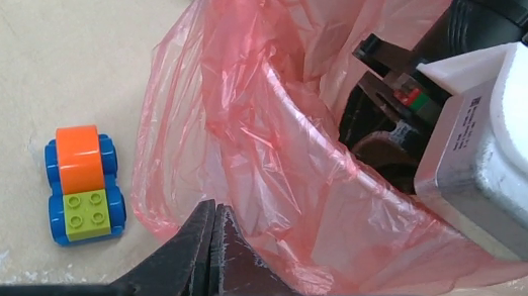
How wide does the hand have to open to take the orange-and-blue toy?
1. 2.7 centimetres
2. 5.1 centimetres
2.
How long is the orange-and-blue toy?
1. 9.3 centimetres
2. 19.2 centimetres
1.
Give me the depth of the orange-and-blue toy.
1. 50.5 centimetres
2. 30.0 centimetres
2.
